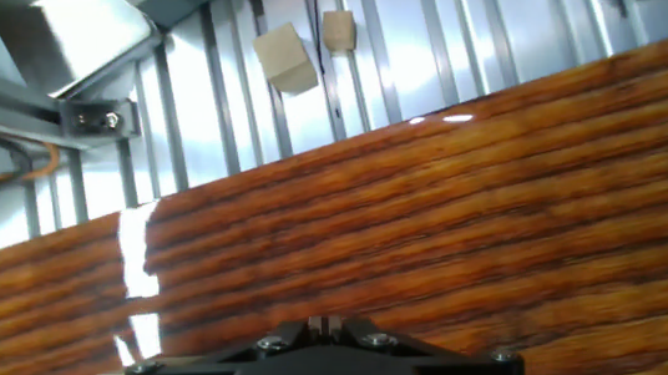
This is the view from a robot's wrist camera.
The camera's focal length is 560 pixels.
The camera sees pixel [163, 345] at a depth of 39.8 centimeters.
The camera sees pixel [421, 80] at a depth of 38.4 centimeters.
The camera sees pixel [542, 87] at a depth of 36.8 centimeters.
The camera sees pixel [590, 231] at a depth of 35.6 centimeters.
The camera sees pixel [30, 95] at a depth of 36.2 centimeters.
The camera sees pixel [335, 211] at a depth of 38.5 centimeters.
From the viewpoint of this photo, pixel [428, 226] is 37.4 centimeters away.
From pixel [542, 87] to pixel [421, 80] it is 7.9 centimeters.
